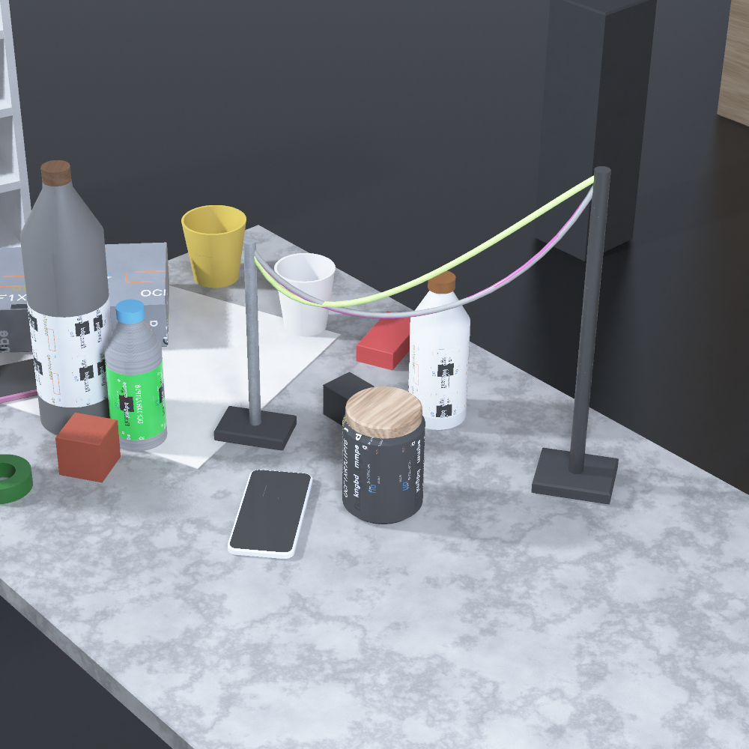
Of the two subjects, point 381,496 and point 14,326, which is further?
point 14,326

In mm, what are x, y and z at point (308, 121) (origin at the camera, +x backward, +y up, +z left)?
(-4395, 642, 168)

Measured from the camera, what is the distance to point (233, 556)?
5.749 ft

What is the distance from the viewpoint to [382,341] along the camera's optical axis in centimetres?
206.4

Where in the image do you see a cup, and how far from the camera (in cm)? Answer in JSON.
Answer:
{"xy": [214, 243], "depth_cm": 217.0}

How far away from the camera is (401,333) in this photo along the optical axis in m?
2.08

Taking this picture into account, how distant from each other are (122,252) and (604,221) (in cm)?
71.8

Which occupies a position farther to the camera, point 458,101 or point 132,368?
point 458,101

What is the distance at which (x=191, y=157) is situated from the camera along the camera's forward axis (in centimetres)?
421.0

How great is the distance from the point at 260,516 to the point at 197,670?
23.1cm

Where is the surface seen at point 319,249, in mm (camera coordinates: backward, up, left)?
(-3819, 275, 121)

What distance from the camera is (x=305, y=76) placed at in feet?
15.23

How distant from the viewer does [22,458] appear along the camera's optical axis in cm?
186.1

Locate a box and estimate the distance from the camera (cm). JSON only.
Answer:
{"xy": [385, 343], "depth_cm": 206.0}

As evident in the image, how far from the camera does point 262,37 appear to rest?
487.4 centimetres

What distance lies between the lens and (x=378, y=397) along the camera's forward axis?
5.836 feet

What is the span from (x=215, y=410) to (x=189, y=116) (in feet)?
8.38

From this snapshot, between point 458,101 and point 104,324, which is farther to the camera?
point 458,101

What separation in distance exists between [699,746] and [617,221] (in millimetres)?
2378
